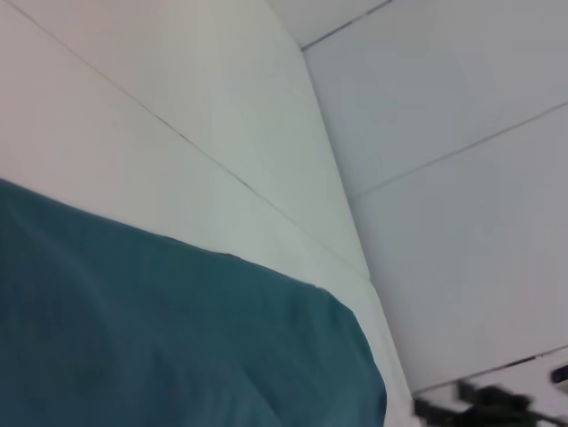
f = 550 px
<question>hey which is further back, the spot at (285, 93) or the spot at (460, 13)</question>
<answer>the spot at (460, 13)</answer>
<question>hey which is further back, the spot at (395, 199) or the spot at (60, 303)</question>
<answer>the spot at (395, 199)</answer>
<question>hey which is further back, the spot at (175, 168) or the spot at (222, 117)</question>
<answer>the spot at (222, 117)</answer>
<question>What distance separates the spot at (175, 168) from the spot at (478, 22)?</question>
<answer>84.4 centimeters</answer>
<question>The spot at (478, 22): more than 60 centimeters from the lens or not?</question>
<answer>yep</answer>
